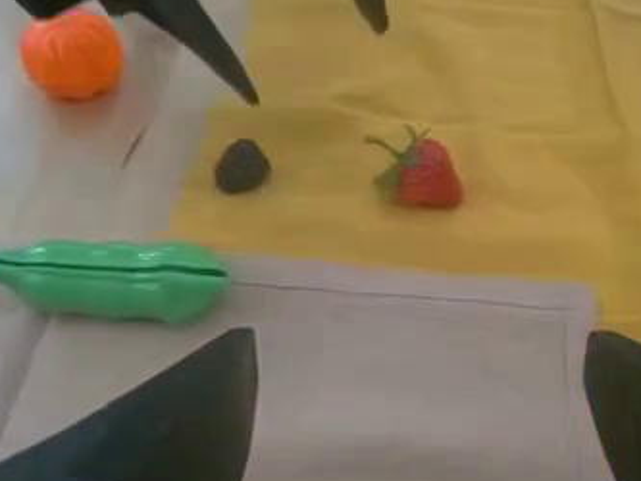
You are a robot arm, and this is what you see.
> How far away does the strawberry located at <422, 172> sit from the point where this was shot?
The camera's distance to the strawberry located at <422, 172> comes out to 0.287 m.
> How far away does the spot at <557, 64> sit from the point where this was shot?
The camera's distance to the spot at <557, 64> comes out to 0.368 m.
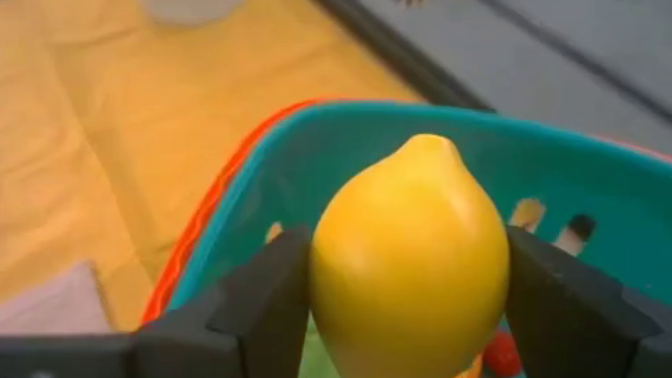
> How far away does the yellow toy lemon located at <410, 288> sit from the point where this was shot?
The camera's distance to the yellow toy lemon located at <410, 288> comes out to 0.083 m.
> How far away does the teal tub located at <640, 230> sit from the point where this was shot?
The camera's distance to the teal tub located at <640, 230> comes out to 0.211 m.
